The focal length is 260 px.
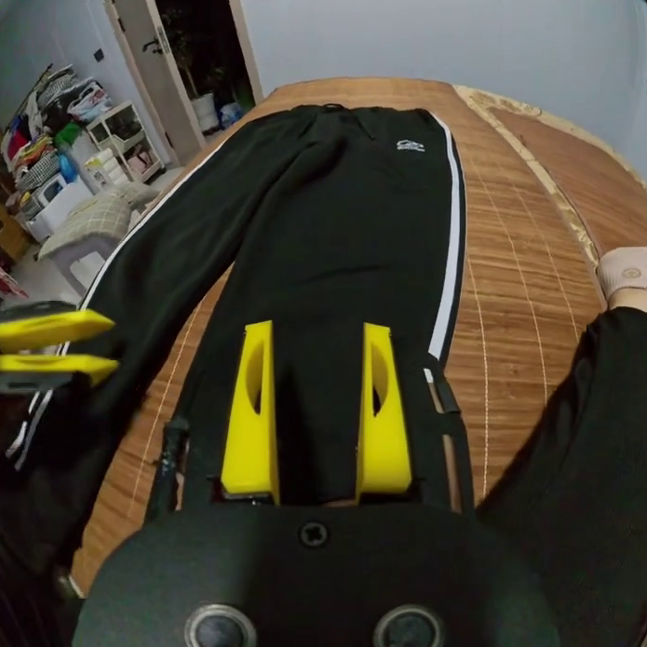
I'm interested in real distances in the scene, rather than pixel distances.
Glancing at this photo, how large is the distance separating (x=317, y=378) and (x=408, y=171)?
1.328 ft

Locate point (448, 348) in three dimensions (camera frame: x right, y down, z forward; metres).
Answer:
(0.133, 0.026, 0.259)

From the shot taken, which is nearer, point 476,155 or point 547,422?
point 547,422

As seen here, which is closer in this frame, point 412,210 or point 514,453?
point 514,453

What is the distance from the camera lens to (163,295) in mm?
329

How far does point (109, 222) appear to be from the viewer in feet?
2.34

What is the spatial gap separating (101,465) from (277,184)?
479 millimetres

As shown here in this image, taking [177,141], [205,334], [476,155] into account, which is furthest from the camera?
[177,141]

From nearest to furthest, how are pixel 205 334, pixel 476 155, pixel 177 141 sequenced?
pixel 205 334
pixel 476 155
pixel 177 141

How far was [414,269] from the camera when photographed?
0.31m

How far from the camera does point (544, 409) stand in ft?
0.69

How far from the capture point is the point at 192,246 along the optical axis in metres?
0.37

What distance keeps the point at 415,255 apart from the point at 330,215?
13.7 cm

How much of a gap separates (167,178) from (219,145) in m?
2.43

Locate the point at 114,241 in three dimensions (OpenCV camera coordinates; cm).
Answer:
(-76.2, -31.0, 74.4)

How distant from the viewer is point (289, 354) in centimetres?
25.9

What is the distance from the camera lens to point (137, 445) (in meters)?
0.24

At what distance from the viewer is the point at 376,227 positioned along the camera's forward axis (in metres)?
0.35

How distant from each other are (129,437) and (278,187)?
415mm

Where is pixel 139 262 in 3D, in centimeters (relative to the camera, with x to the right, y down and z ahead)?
(-31.3, -10.9, 37.3)

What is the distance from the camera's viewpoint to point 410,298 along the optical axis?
28.9 cm

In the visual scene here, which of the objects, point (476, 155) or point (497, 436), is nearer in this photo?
point (497, 436)

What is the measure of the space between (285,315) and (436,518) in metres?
0.26
